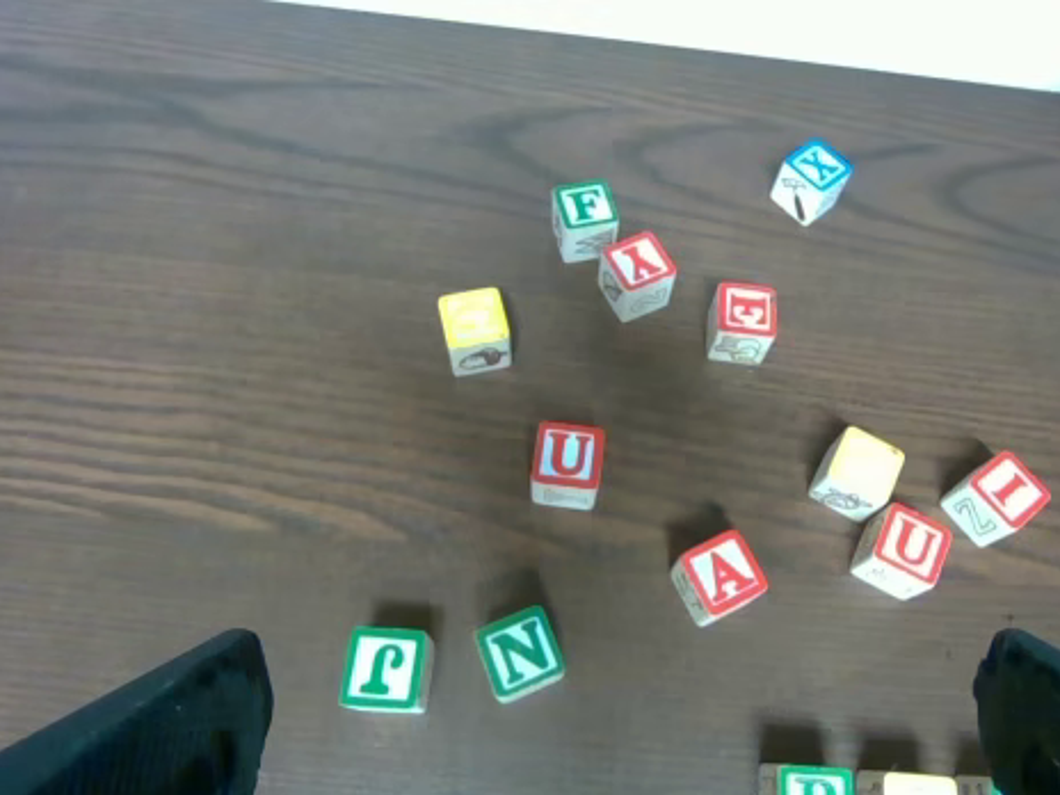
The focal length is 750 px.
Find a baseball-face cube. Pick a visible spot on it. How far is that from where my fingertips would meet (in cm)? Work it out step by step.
Where the fingertips would meet: pixel (610, 674), depth ≈ 9.5 cm
Baseball-face cube: pixel (640, 272), depth ≈ 38.0 cm
Forward = object depth - fingertip depth = 38.0 - 9.5 = 28.5 cm
Right of the fingertips ≈ 1.2 cm
Down from the fingertips ≈ -10.5 cm
Total distance = sqrt(forward^2 + right^2 + down^2) = sqrt(28.5^2 + 1.2^2 + (-10.5)^2) = 30.4 cm
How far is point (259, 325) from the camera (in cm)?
38.1
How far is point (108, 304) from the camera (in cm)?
37.8
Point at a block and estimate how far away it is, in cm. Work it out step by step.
Location: (864, 460)
Opposite edges: (839, 512), (876, 439)
Span in the image = sqrt((876 - 839)^2 + (512 - 439)^2) = 82 px
Physical span ≈ 3.9 cm
Distance = focal length * physical span / span in the image = 750 * 3.9 / 82 = 35.7 cm
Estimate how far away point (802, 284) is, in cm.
42.6
